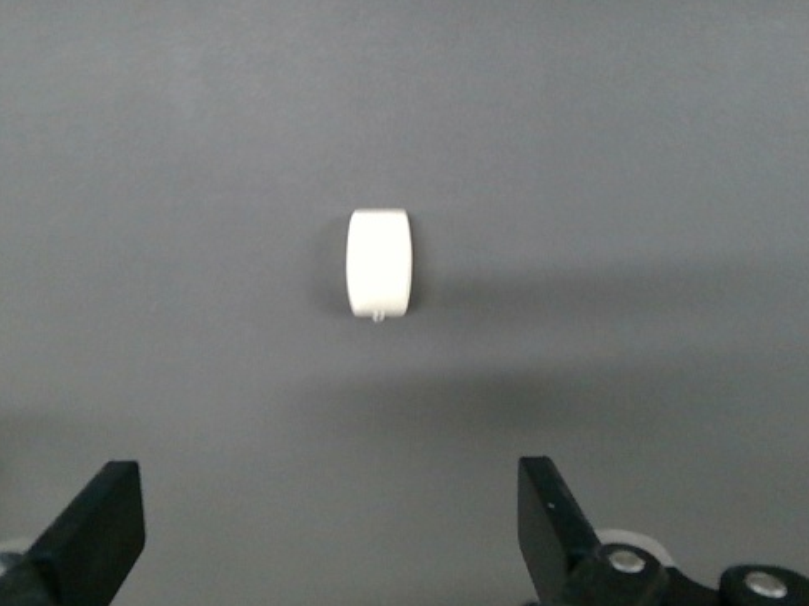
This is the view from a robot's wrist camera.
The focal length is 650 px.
<question>Does the bun seen at <382, 263> sit on the left-hand side of the gripper in this picture? Format: JSON</question>
<answer>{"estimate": false}</answer>
<question>How far off is the bun seen at <382, 263> from whoever took this picture in centimeters? Format: JSON</question>
<answer>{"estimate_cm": 37.8}</answer>
